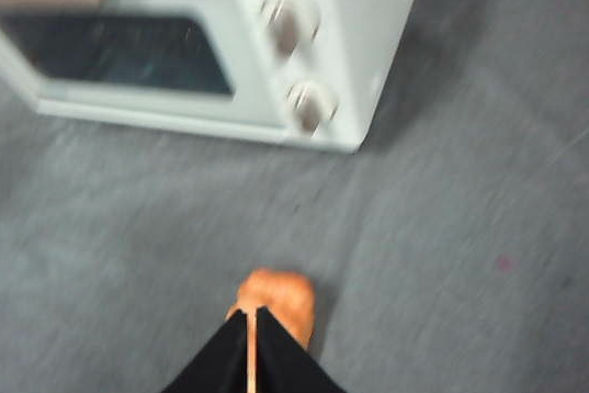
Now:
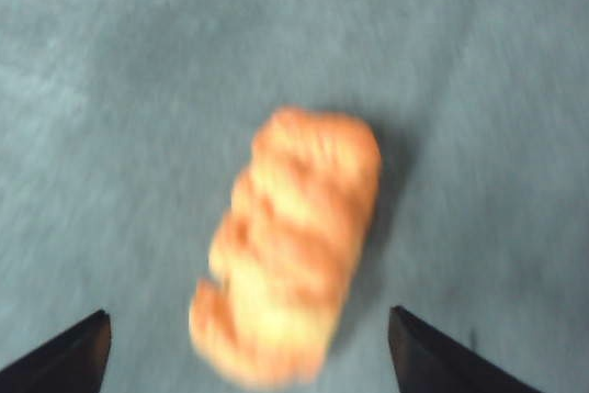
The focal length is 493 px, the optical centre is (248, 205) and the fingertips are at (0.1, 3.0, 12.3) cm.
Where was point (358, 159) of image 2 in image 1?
[301, 297]
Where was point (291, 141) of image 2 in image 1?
[262, 287]
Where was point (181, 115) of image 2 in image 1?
[190, 277]
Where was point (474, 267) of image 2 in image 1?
[373, 363]
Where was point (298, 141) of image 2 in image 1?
[266, 286]
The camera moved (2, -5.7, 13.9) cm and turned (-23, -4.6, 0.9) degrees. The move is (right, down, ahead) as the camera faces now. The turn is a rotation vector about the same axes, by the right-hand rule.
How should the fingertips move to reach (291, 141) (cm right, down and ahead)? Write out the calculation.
In image 1: (262, 287)
Lens distortion: small
Without the rotation = (262, 287) rotated by (23, 4.6, -0.9) degrees = (303, 85)
Disparity in y = 85 − 141 = -56 px
Pixels from centre = 85 − 205 = -120 px
Depth = (focal length × move down − pixels from centre × move ahead) ÷ disparity = (493 × (-5.7) − (-120) × 13.9) ÷ (-56) = (-2810.1 − (-1668)) ÷ (-56) = -1142.1 ÷ (-56) = 20.4 cm
Right of the camera = (x − centre x) × depth ÷ focal length = (291 − 248) × 20.4 ÷ 493 = 1.8 cm
Down from the camera = (y − centre y) × depth ÷ focal length = (141 − 205) × 20.4 ÷ 493 = -2.6 cm
From the fingertips = (right, down, depth) − fingertips = (1.8, -2.6, 20.4) − (0.1, 3.0, 12.3) = (1.7, -5.6, 8.1) cm
Between the fingers? no
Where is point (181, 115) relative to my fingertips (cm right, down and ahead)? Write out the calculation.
In image 1: (190, 277)
Lens distortion: small
Without the rotation = (190, 277) rotated by (23, 4.6, -0.9) degrees = (229, 76)
Disparity in x = 229 − 181 = 48 px
Pixels from centre = 229 − 248 = -19 px
Depth = (focal length × move right − pixels from centre × move ahead) ÷ disparity = (493 × 2 − (-19) × 13.9) ÷ 48 = (986 − (-264.1)) ÷ 48 = 1250.1 ÷ 48 = 26.0 cm
Right of the camera = (x − centre x) × depth ÷ focal length = (181 − 248) × 26.0 ÷ 493 = -3.5 cm
Down from the camera = (y − centre y) × depth ÷ focal length = (115 − 205) × 26.0 ÷ 493 = -4.7 cm
From the fingertips = (right, down, depth) − fingertips = (-3.5, -4.7, 26.0) − (0.1, 3.0, 12.3) = (-3.6, -7.7, 13.7) cm
Between the fingers? no
